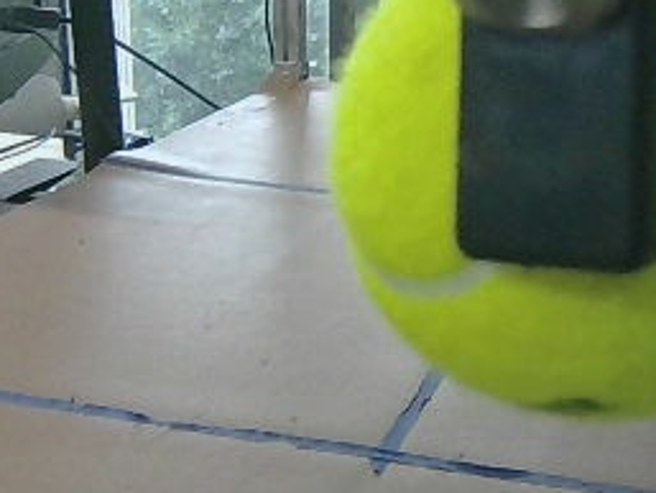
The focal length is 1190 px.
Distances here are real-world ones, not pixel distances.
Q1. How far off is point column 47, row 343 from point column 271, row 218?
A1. 262 millimetres

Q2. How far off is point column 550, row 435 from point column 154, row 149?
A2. 634 millimetres

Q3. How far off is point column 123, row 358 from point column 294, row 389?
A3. 112 millimetres

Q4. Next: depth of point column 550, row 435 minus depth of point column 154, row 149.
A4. -535 millimetres

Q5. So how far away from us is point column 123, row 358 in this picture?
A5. 732 millimetres

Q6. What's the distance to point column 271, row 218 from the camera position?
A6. 973 millimetres

